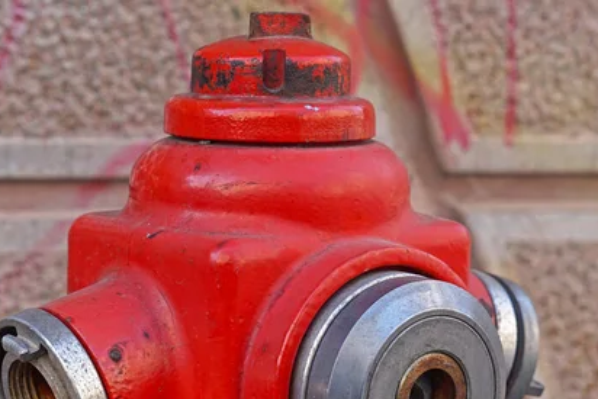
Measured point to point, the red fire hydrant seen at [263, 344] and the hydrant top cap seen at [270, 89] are 0.165 meters apart.
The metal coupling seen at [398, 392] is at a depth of 1.076 meters.
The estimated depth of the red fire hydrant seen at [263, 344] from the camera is 1.091 meters.
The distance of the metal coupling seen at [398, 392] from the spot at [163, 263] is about 0.164 meters.
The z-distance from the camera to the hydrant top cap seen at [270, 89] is 1.145 meters.
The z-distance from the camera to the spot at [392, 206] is 1.168 meters.
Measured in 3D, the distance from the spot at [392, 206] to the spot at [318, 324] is 0.117 meters.
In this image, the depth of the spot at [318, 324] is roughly 1.089 meters.
